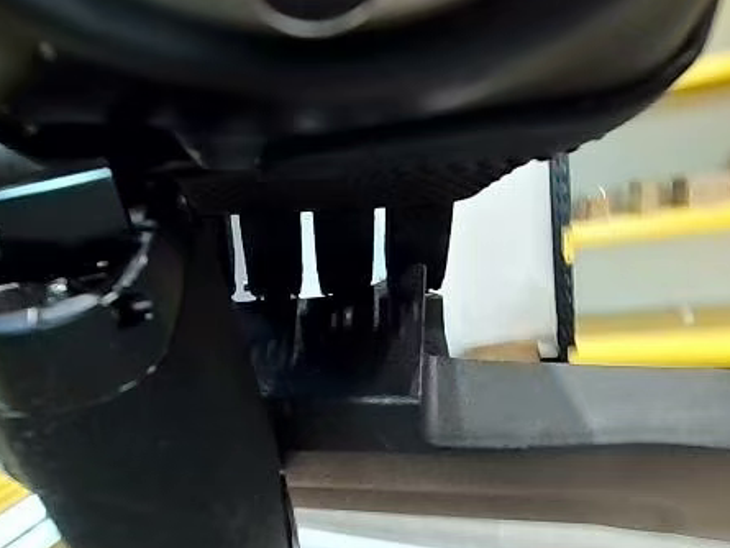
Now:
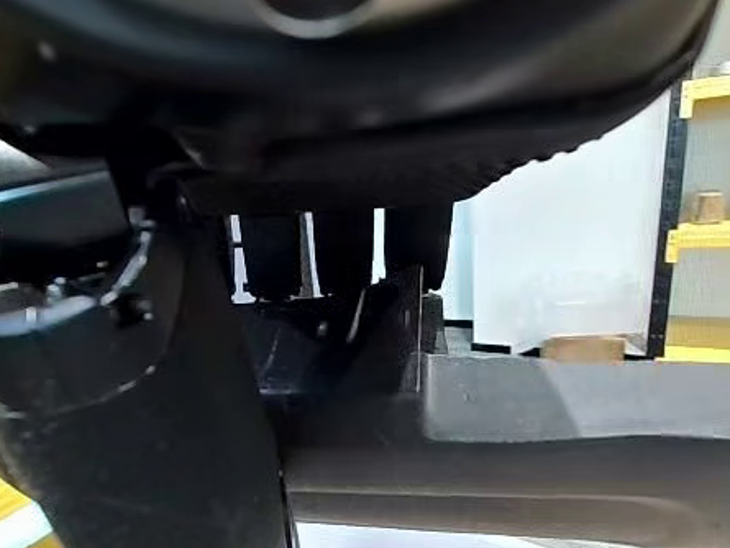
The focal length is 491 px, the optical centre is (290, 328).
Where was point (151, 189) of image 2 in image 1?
on the gripper
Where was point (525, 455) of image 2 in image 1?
moved
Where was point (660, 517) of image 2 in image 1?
moved
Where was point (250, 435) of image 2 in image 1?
on the gripper
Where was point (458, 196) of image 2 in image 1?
on the gripper
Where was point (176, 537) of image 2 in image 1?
on the gripper
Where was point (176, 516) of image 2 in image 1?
on the gripper
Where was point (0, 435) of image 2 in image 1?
on the gripper
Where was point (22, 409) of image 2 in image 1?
on the gripper
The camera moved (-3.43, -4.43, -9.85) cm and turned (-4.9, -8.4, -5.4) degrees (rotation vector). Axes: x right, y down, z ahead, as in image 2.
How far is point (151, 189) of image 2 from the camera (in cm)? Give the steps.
Same point in image 1: it moves with the camera, so can't triangulate
Estimated depth ≈ 6.2 cm
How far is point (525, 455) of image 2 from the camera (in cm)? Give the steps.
Same point in image 1: it moved, so can't triangulate
Estimated depth ≈ 7.9 cm
